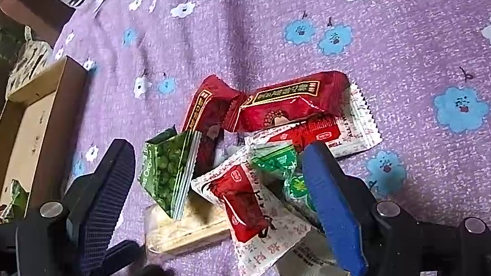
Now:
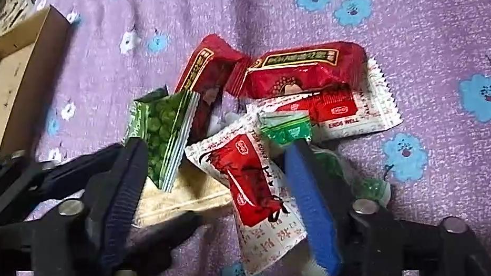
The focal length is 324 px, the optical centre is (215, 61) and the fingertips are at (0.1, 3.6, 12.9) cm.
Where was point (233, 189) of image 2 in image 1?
[228, 211]
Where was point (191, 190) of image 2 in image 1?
[200, 217]
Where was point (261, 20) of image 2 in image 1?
[254, 57]
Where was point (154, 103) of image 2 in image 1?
[161, 144]
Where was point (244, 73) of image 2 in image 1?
[238, 110]
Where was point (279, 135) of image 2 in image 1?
[268, 163]
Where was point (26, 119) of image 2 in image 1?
[54, 163]
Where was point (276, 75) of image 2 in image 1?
[265, 109]
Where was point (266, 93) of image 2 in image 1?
[259, 126]
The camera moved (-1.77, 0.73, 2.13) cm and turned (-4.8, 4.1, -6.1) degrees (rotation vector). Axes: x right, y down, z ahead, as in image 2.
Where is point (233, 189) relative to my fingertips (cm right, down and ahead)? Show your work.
In image 1: (228, 211)
Lens distortion: large, but it mostly cancels out here
With the camera's turn undone = (228, 211) rotated by (4.8, -4.1, 6.1) degrees = (191, 179)
Parallax in x = 191 − 233 = -42 px
Pixels from centre = 191 − 215 = -24 px
Depth = (focal length × move right − pixels from centre × move ahead) ÷ parallax = (324 × (-1.77) − (-24) × 2.13) ÷ (-42) = (-573.48 − (-51.12)) ÷ (-42) = -522.36 ÷ (-42) = 12.4 cm
Right of the camera ≈ 0.7 cm
Down from the camera ≈ 5.2 cm
Offset = (right, down, depth) − fingertips = (0.7, 5.2, 12.4) − (0.1, 3.6, 12.9) = (0.6, 1.6, -0.5) cm
If I closed now, would that point be between the fingertips? maybe
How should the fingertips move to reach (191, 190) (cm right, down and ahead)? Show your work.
In image 1: (200, 217)
Lens distortion: large, but it mostly cancels out here
With the camera's turn undone = (200, 217) rotated by (4.8, -4.1, 6.1) degrees = (163, 182)
Parallax in x = 163 − 191 = -28 px
Pixels from centre = 163 − 215 = -52 px
Depth = (focal length × move right − pixels from centre × move ahead) ÷ parallax = (324 × (-1.77) − (-52) × 2.13) ÷ (-28) = (-573.48 − (-110.76)) ÷ (-28) = -462.72 ÷ (-28) = 16.5 cm
Right of the camera ≈ -1.3 cm
Down from the camera ≈ 7.0 cm
Offset = (right, down, depth) − fingertips = (-1.3, 7.0, 16.5) − (0.1, 3.6, 12.9) = (-1.4, 3.4, 3.6) cm
If I closed now, would that point be between the fingertips? no
